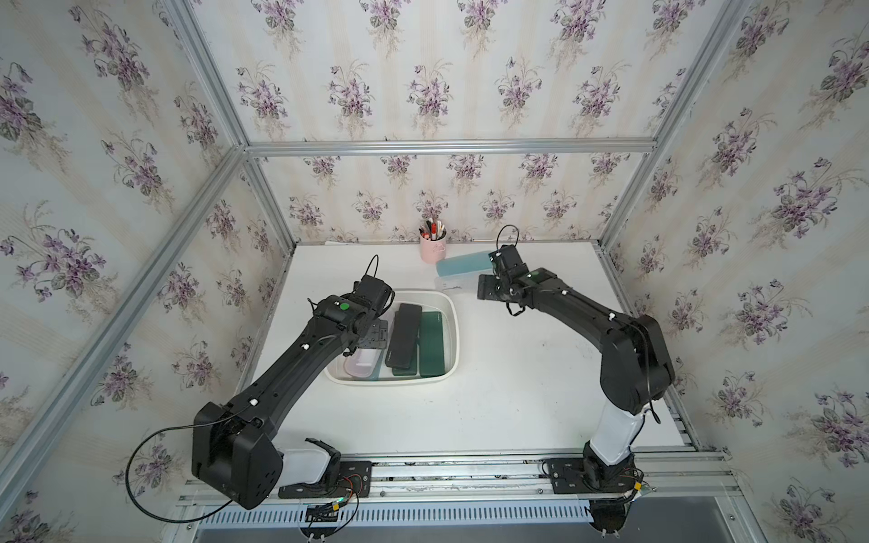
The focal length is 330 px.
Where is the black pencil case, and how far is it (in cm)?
(403, 337), 92.8 cm
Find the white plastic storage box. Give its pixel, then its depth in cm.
(423, 331), 97.4 cm
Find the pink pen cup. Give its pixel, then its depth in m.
(432, 251), 1.116 m
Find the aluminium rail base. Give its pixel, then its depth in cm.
(409, 491), 73.4 cm
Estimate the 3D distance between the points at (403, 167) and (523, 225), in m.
0.493
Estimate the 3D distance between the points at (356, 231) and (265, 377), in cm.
82.3
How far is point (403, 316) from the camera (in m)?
0.994
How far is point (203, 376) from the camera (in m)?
0.816
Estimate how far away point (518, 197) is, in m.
1.146
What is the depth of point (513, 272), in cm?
72.7
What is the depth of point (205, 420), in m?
0.401
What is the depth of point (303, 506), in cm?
71.7
